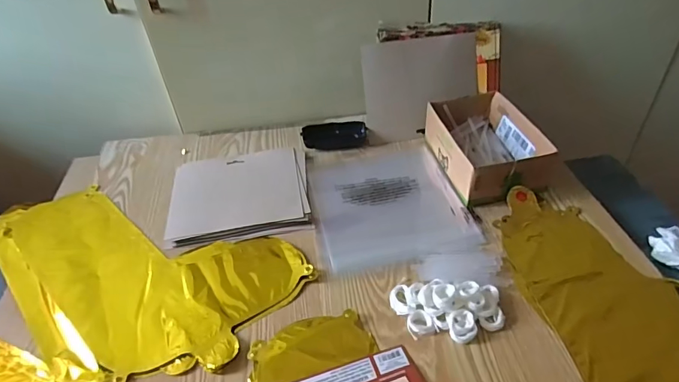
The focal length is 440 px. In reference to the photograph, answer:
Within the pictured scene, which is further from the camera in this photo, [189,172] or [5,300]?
[189,172]

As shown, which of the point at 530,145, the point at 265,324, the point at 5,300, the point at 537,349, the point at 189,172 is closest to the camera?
the point at 537,349

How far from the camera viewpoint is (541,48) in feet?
2.668

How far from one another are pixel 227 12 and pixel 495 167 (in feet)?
1.634

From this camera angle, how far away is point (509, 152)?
2.318 feet

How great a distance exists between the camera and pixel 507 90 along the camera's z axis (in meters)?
0.862

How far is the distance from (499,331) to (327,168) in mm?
378

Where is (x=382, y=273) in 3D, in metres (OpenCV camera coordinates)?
(0.053, 0.103, 0.552)

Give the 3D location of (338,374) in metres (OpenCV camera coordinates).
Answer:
(-0.001, 0.188, 0.453)

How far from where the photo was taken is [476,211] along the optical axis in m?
0.623

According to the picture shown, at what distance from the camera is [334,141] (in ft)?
2.558

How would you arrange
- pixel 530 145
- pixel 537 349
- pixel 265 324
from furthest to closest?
pixel 530 145 > pixel 265 324 > pixel 537 349

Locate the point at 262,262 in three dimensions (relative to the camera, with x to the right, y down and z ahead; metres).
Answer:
(-0.101, 0.093, 0.575)

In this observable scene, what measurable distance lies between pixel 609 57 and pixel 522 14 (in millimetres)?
186

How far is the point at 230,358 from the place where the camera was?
0.471 meters

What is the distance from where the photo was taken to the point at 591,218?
60.4cm

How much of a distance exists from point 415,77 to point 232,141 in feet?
1.135

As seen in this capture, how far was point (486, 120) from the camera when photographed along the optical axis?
74.8 centimetres

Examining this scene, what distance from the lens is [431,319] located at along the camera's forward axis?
49.0 cm

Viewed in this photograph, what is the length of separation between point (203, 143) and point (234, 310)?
1.270ft

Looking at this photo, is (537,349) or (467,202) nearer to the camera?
(537,349)

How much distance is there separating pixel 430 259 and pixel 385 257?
5.8cm
